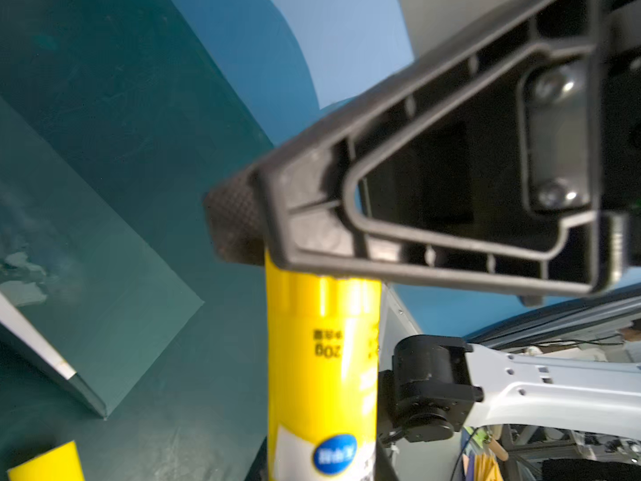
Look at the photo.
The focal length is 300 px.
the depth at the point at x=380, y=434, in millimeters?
Approximately 314 mm
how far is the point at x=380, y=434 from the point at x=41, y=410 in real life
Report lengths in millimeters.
Approximately 293 mm
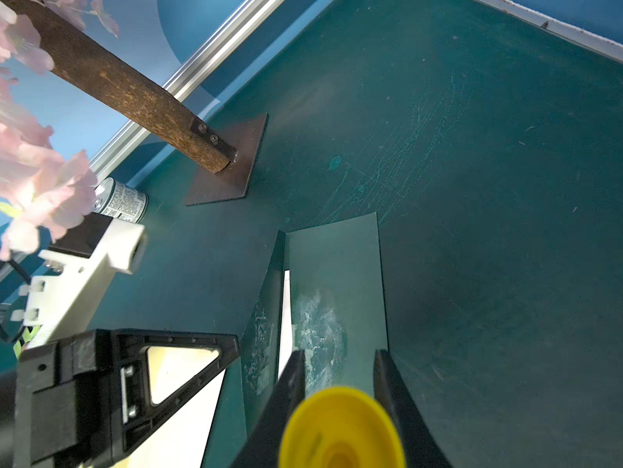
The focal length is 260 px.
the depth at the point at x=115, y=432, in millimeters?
Approximately 171 mm
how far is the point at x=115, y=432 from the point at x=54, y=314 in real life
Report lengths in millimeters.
Approximately 80 mm
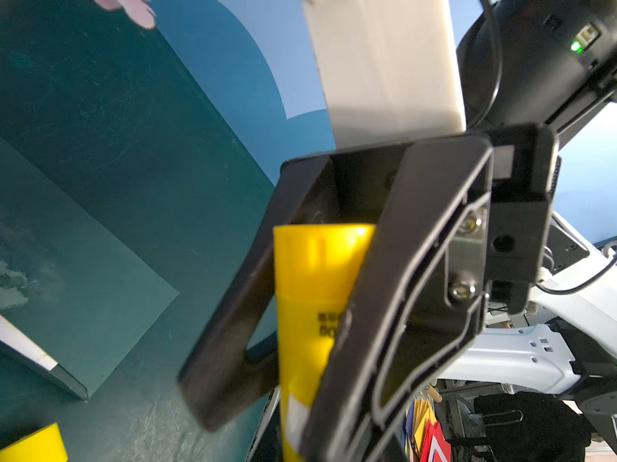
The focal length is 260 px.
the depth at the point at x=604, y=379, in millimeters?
Approximately 249 mm
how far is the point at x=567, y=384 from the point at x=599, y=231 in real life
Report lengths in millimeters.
Approximately 383 mm
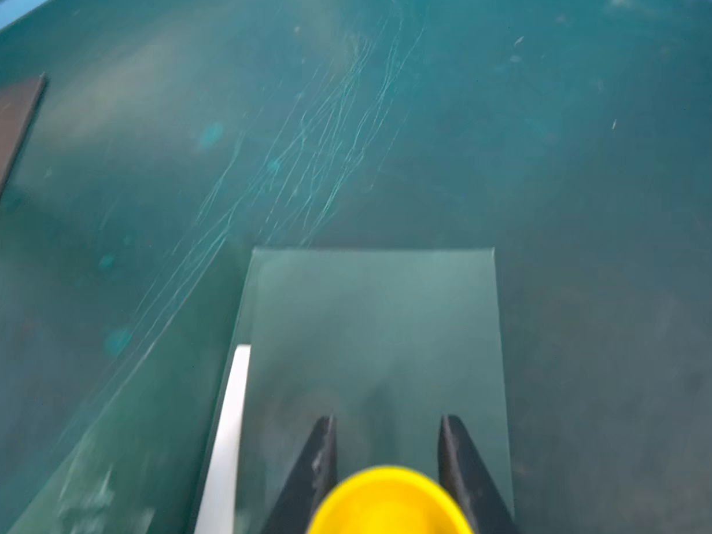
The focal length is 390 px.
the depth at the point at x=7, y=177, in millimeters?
Approximately 284 mm
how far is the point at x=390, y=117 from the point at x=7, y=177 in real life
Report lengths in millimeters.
Approximately 275 mm
